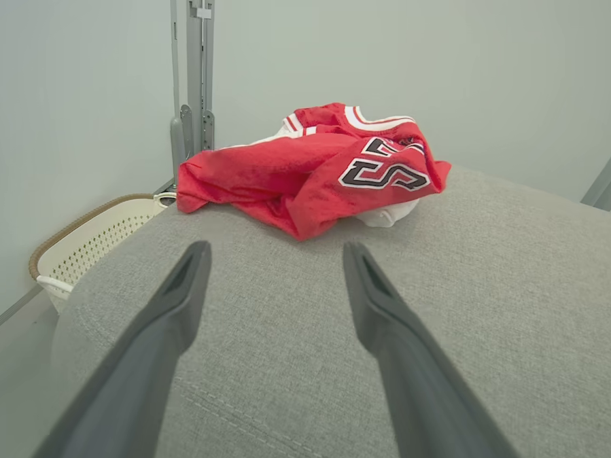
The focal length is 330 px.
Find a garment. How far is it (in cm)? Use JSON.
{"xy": [318, 166], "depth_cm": 27.5}
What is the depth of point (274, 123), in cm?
92.2
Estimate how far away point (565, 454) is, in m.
0.182
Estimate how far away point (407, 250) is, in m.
0.302
